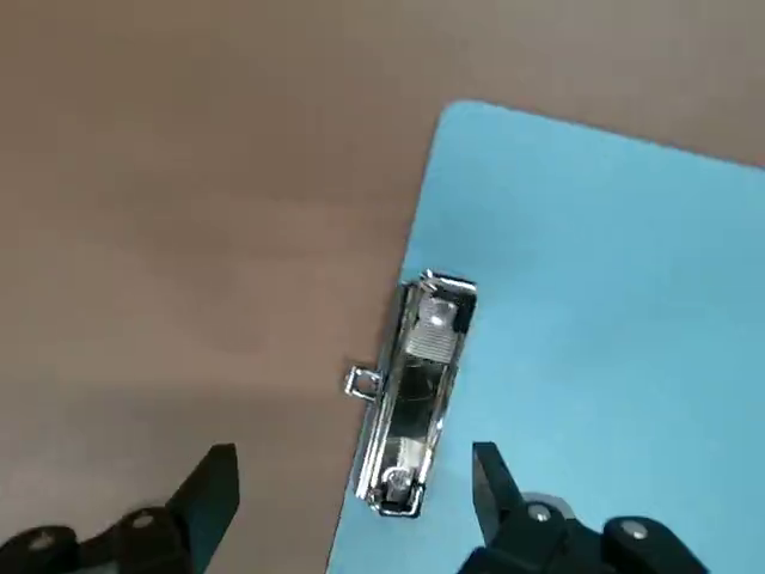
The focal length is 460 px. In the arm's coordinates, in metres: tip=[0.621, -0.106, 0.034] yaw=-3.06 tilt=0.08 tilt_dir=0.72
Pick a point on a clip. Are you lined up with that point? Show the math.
Clip: pixel (418, 396)
Spot straight below the gripper: (366, 419)
Offset right in the picture ≈ 0.020 m
Offset up in the picture ≈ 0.011 m
Picture right, in the arm's axes = (cos(yaw), sin(yaw)) = (cos(-3.06), sin(-3.06)) = (-0.997, -0.082)
Picture up, in the arm's axes = (-sin(yaw), cos(yaw)) = (0.082, -0.997)
Move = offset right * picture right + offset up * picture up = 0.020 * (-0.997, -0.082) + 0.011 * (0.082, -0.997) = (-0.019, -0.013) m
Goal = tip + move = (0.621, -0.106) + (-0.019, -0.013) = (0.602, -0.119) m
Distance to move = sqrt((-0.019)^2 + (-0.013)^2) = 0.023 m
Lined up (within 0.02 m)? 0.023 >= 0.02, so no
